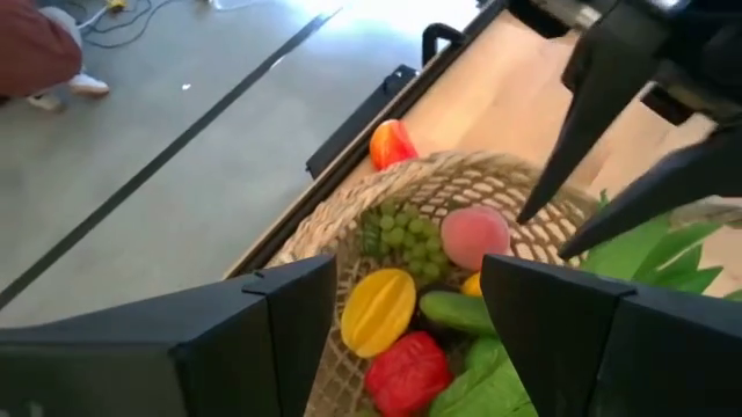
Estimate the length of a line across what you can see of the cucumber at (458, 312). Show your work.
Actual span ≈ 3.3 cm
Endpoints: (456, 329), (461, 295)
Apparent span = √((461 − 456)² + (329 − 295)²) = 34 px
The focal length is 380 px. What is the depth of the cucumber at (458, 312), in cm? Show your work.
Depth = focal length × actual span ÷ apparent span = 380 × 3.3 ÷ 34 = 36.9 cm
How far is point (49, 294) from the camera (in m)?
1.361
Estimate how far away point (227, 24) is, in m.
2.047
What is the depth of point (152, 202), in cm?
151.9
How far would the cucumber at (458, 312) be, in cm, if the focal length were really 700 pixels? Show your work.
Depth = focal length × actual span ÷ apparent span = 700 × 3.3 ÷ 34 = 67.9 cm
